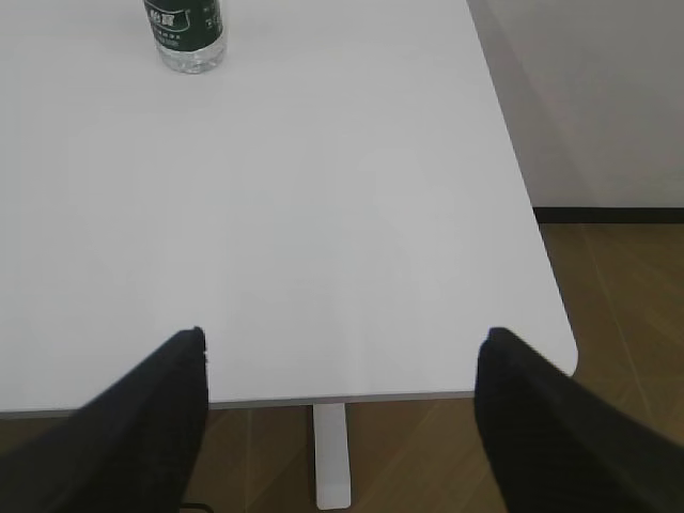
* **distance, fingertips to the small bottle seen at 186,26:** 366 millimetres
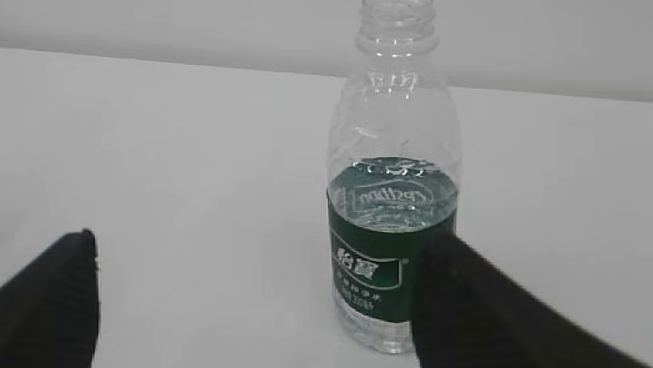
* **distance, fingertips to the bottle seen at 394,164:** 143 millimetres
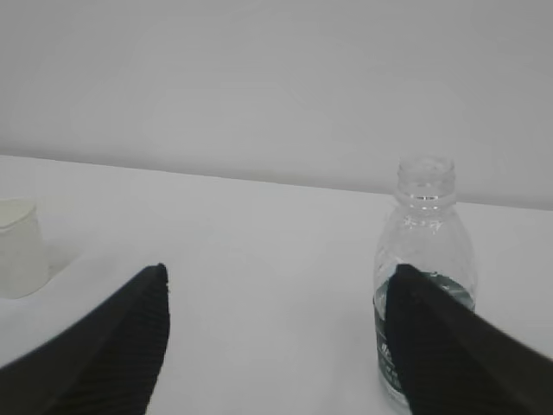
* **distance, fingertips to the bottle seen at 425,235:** 136 millimetres
